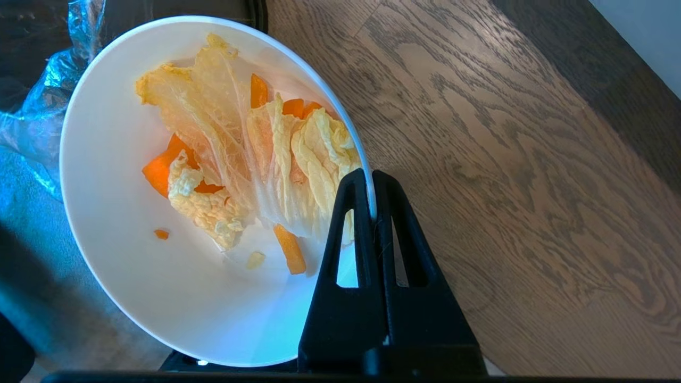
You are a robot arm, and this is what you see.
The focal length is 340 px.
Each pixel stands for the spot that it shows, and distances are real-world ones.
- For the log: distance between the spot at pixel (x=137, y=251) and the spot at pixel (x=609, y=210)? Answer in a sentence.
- The spot at pixel (x=137, y=251) and the spot at pixel (x=609, y=210) are 25.3 inches apart.
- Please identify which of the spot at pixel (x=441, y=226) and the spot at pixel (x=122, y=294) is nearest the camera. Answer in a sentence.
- Comparing how far the spot at pixel (x=441, y=226) and the spot at pixel (x=122, y=294) are from the camera, the nearer is the spot at pixel (x=122, y=294).
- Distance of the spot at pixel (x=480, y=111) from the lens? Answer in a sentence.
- Relative to the camera, the spot at pixel (x=480, y=111) sits at a depth of 20.4 inches.
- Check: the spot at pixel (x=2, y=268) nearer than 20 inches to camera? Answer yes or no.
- no
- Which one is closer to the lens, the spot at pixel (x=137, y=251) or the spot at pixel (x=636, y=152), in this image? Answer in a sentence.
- Between the spot at pixel (x=137, y=251) and the spot at pixel (x=636, y=152), the lens is nearest to the spot at pixel (x=137, y=251).
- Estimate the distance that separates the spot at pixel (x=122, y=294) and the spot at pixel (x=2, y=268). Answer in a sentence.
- Going straight from the spot at pixel (x=122, y=294) to the spot at pixel (x=2, y=268) covers 44.2 inches.
